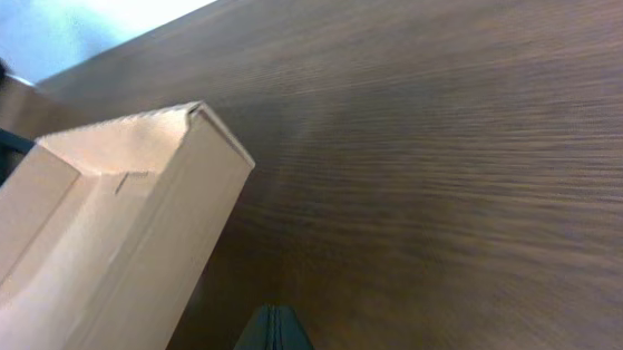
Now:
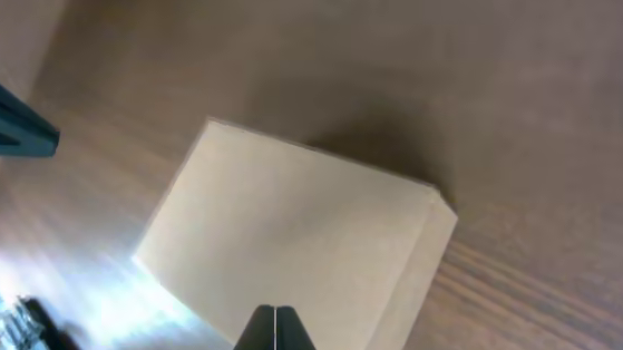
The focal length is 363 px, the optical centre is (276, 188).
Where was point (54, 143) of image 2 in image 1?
moved
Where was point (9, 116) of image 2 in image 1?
moved
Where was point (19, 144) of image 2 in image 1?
moved
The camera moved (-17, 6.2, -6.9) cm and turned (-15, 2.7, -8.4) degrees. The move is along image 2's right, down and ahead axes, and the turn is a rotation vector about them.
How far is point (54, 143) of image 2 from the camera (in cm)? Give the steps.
Match in image 1: it moved, so can't triangulate
Depth by eye ~ 19.7 cm
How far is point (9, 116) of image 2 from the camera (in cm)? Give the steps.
Match in image 1: it moved, so can't triangulate
Depth by eye ~ 18.1 cm
